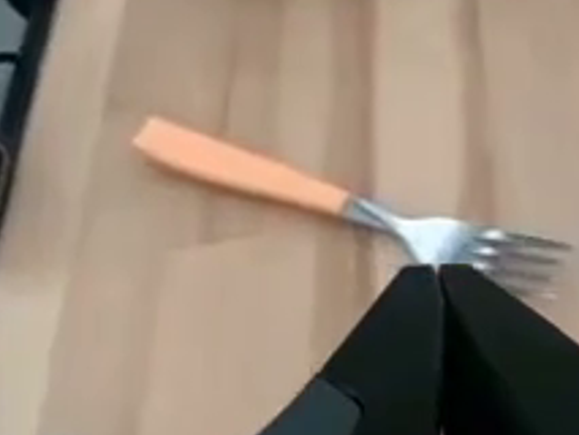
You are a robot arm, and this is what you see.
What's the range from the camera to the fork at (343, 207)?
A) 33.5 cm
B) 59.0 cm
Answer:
A) 33.5 cm
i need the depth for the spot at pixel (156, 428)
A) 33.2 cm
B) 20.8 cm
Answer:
A) 33.2 cm
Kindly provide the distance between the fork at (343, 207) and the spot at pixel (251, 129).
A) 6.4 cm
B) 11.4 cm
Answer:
A) 6.4 cm
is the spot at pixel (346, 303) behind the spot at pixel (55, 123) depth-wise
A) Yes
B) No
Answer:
B) No
